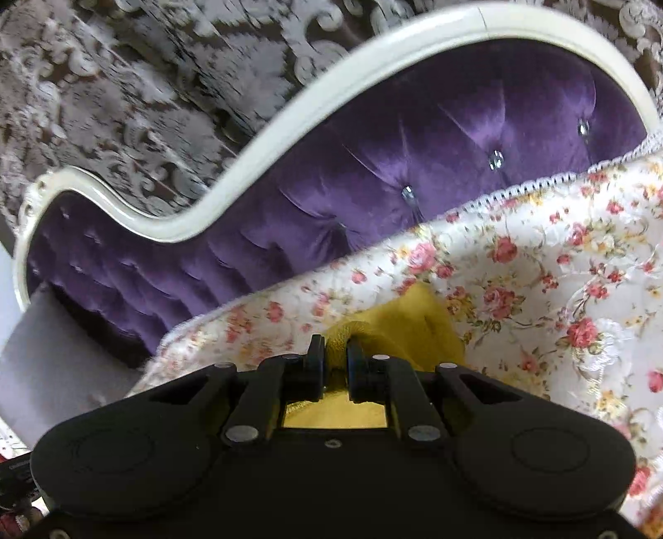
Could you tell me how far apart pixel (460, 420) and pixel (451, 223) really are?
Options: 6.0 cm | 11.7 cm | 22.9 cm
22.9 cm

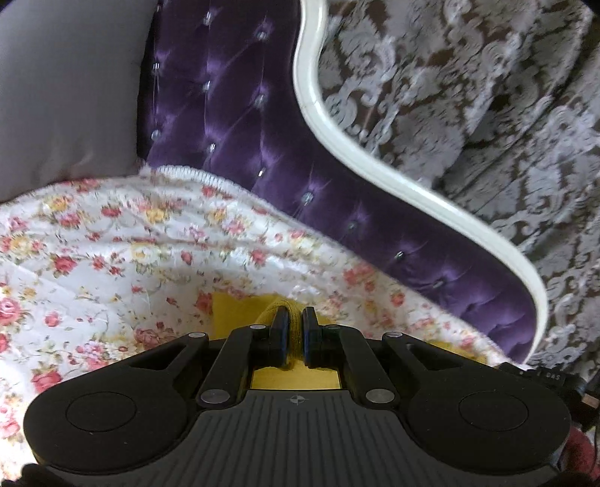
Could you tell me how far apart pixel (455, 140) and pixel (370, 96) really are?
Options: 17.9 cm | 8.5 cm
17.9 cm

